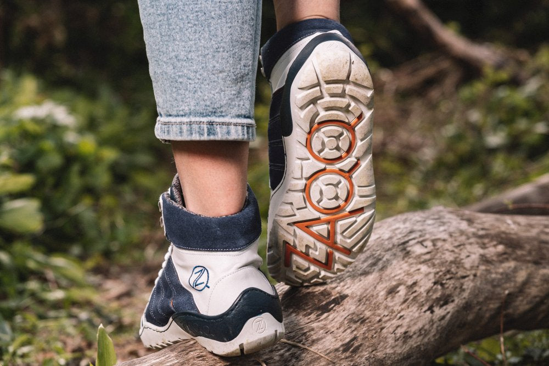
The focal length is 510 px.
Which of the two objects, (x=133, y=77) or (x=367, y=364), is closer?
(x=367, y=364)

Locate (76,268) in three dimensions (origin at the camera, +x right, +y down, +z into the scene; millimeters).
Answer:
(-949, 407, 2439)

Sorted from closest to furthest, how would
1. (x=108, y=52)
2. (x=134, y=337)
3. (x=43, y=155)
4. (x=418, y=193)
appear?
1. (x=134, y=337)
2. (x=43, y=155)
3. (x=418, y=193)
4. (x=108, y=52)

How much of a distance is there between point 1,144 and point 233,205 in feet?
7.50

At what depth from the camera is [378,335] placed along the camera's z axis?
1221 millimetres

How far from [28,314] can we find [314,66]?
5.37 feet

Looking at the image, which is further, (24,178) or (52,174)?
(52,174)

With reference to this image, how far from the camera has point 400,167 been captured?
4086 millimetres

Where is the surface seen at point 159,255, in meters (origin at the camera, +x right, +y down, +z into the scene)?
(-0.70, 0.44, 3.10)

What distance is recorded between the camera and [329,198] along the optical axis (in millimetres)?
1163

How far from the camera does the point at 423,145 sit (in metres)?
4.26

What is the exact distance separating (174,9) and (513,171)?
3219 millimetres

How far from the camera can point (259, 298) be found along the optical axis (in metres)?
0.97

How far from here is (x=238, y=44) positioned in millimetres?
883

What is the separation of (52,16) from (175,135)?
4.19 m

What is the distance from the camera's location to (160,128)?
35.7 inches

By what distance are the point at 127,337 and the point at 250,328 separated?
1304 mm

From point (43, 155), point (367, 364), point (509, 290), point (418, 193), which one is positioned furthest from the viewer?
point (418, 193)

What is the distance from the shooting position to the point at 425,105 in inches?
192

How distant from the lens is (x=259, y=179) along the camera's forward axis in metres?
3.23

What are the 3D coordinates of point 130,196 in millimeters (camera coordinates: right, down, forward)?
(-1013, 93, 3588)

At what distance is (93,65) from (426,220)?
4450mm
